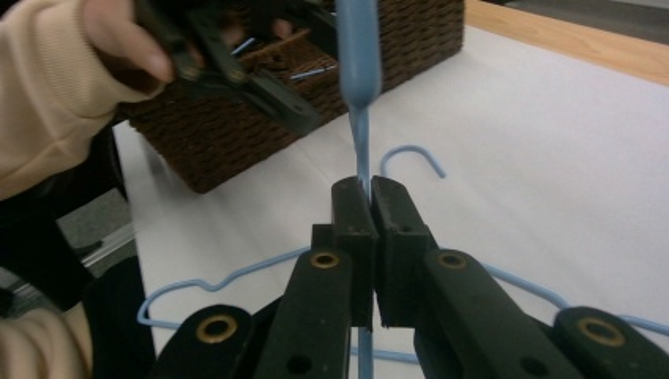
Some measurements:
**The spot at (472, 196) is how far from the camera? Report lengths in metres.**
It's about 0.29 metres away.

**How far from the camera would you say the spot at (447, 114) is? Report lengths in metres.**
Estimated at 0.36 metres.

**Judging from the image, how far is the spot at (221, 136) from the spot at (583, 330)? Report lengths in metres.**
I'd say 0.34 metres.

**Compute the depth of the spot at (494, 147) in camera coordinates. Report lengths in metres.**
0.32 metres from the camera.

**What's the depth of the spot at (583, 330) in this frame? Report lengths in metres.**
The spot at (583, 330) sits about 0.05 metres away.

